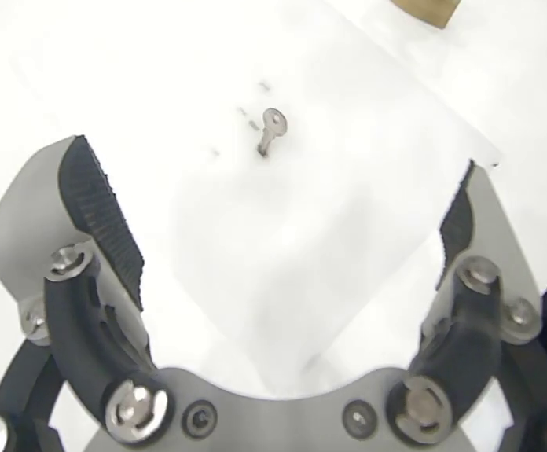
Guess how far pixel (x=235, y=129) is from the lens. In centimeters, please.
About 25.2 cm
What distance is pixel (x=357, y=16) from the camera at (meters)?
About 0.244 m
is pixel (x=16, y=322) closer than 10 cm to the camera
No
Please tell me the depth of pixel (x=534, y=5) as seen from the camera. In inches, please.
About 9.0 in
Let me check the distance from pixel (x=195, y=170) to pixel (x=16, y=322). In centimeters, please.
About 15.8 cm
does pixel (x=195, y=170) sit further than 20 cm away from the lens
Yes
